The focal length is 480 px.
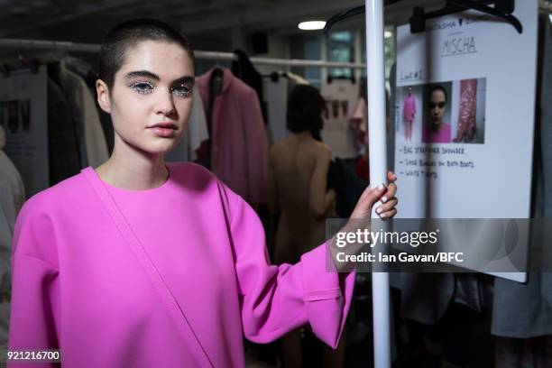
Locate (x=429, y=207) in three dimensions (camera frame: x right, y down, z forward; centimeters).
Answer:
(42, 6, 130)

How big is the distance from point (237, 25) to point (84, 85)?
244cm

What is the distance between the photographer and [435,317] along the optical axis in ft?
4.68

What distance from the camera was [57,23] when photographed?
13.8 ft

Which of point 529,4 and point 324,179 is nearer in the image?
point 529,4

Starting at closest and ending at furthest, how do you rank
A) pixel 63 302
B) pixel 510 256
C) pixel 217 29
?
pixel 63 302, pixel 510 256, pixel 217 29

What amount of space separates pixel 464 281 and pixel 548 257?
0.29 meters

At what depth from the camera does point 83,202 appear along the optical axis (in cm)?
86

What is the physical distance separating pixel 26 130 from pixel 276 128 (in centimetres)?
151

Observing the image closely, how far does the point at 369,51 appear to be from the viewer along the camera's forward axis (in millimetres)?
857

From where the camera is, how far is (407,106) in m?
1.40

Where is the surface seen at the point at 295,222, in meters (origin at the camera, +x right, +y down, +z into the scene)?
(0.10, 0.19, 2.41)

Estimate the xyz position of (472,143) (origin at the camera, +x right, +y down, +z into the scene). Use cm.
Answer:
(50, -10, 122)

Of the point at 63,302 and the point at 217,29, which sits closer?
the point at 63,302

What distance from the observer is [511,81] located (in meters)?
1.12

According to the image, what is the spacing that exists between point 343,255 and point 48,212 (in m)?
0.53

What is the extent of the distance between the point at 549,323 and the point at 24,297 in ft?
3.86

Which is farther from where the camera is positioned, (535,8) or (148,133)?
(535,8)

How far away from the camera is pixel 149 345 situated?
2.77ft

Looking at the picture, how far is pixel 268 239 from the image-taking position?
2689 mm

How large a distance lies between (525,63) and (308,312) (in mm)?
750

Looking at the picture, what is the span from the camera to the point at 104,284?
83cm

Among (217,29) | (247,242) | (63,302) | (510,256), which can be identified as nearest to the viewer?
(63,302)
